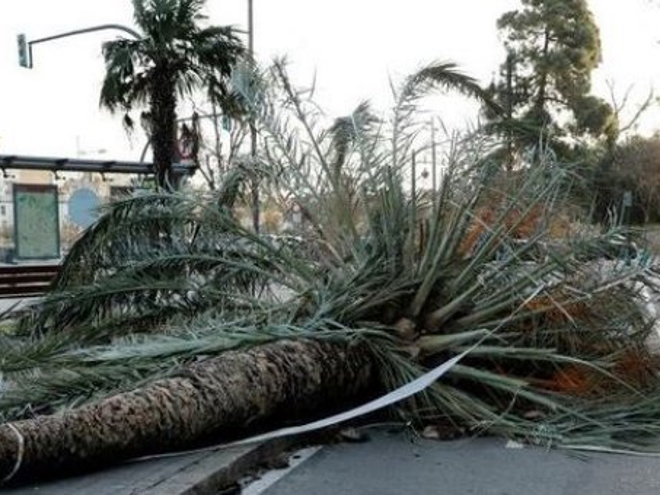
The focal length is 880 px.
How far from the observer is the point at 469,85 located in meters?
9.24

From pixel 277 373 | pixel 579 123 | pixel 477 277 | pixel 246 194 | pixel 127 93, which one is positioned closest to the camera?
pixel 277 373

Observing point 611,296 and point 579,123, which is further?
point 579,123

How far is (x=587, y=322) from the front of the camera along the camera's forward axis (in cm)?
697

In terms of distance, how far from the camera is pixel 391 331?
21.7ft

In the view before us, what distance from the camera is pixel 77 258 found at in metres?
8.70

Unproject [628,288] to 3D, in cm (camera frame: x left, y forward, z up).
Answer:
(-243, 730, -34)

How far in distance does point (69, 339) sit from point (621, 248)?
4645 millimetres

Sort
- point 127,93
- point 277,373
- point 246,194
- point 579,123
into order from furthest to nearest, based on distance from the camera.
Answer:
point 579,123
point 127,93
point 246,194
point 277,373

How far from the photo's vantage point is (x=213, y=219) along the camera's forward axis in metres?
8.23

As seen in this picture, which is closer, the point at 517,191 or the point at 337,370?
the point at 337,370

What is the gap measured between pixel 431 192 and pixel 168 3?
36.1 ft

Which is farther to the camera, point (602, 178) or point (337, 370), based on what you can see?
point (602, 178)

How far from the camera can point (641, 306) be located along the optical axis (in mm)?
7447

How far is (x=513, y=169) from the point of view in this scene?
7851mm

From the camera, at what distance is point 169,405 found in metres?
4.98

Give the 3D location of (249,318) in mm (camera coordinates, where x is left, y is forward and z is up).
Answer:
(606, 6627, -534)

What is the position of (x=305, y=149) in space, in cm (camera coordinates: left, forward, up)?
(23, 808, 90)

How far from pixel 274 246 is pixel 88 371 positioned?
2644mm

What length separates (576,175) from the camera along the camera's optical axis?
7643mm

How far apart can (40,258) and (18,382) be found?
13279 millimetres

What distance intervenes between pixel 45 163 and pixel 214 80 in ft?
12.3

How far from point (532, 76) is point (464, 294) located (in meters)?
36.7
